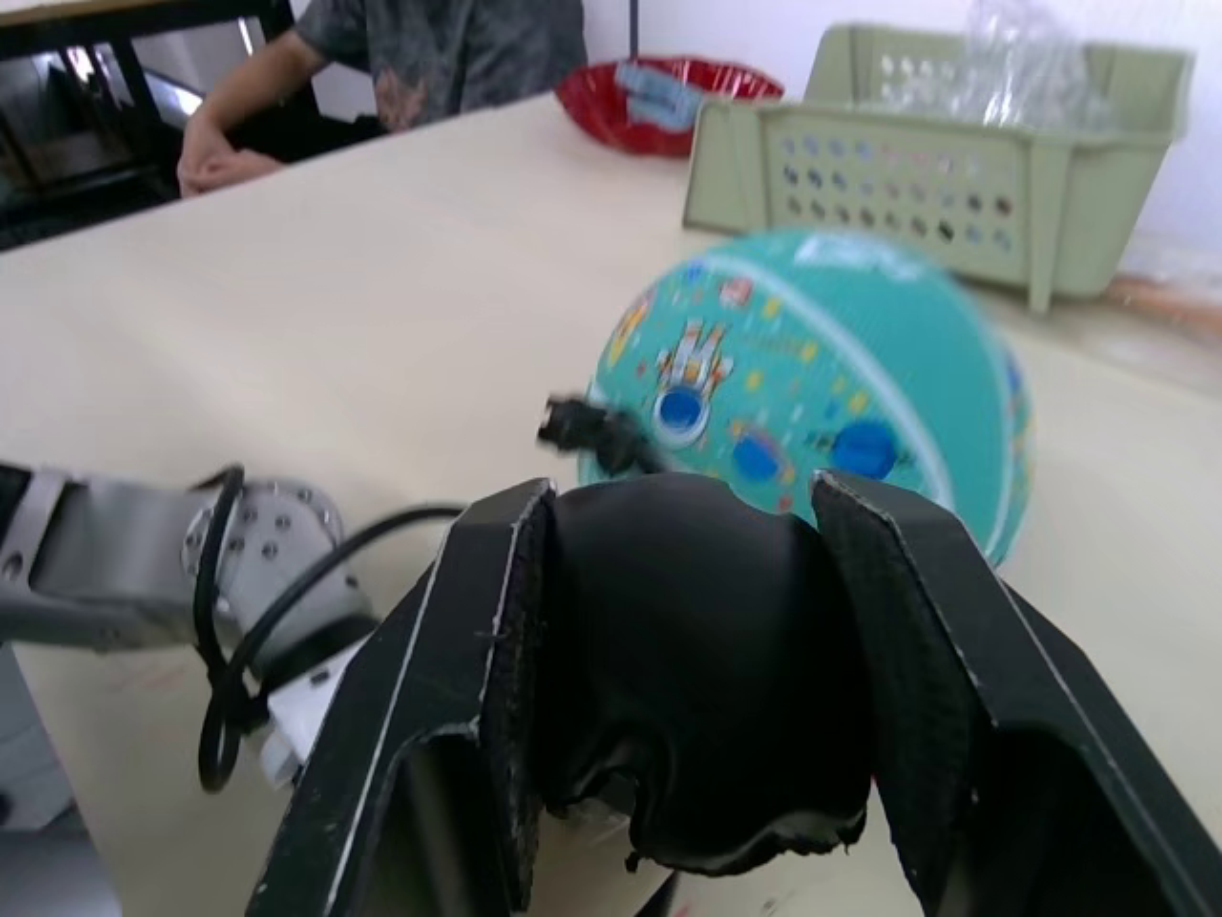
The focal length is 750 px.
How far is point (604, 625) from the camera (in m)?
0.077
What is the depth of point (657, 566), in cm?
8.1
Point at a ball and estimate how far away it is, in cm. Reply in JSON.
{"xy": [791, 354], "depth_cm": 24.0}
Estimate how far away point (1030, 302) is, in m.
0.499
